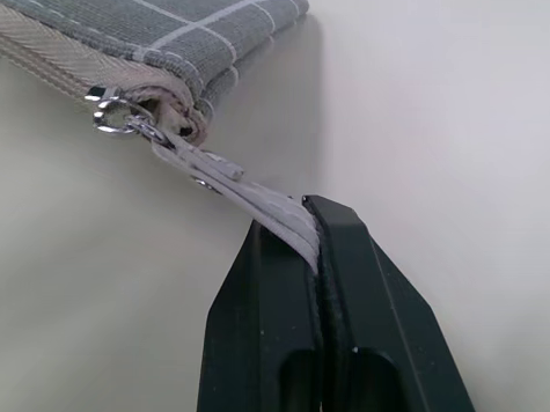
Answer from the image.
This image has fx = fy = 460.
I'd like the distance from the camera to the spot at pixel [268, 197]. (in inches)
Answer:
In camera coordinates, the spot at pixel [268, 197] has a depth of 2.9 inches.
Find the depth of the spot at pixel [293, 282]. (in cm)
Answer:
The spot at pixel [293, 282] appears at a camera distance of 6.4 centimetres.
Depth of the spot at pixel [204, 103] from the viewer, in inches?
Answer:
The spot at pixel [204, 103] is at a depth of 3.6 inches.
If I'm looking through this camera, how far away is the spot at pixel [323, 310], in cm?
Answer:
The spot at pixel [323, 310] lies at roughly 6.4 centimetres from the camera.
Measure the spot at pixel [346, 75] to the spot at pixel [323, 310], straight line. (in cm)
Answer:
A string stretched from the spot at pixel [346, 75] to the spot at pixel [323, 310] would measure 11.3 centimetres.
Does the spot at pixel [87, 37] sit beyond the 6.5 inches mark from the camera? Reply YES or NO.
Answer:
NO
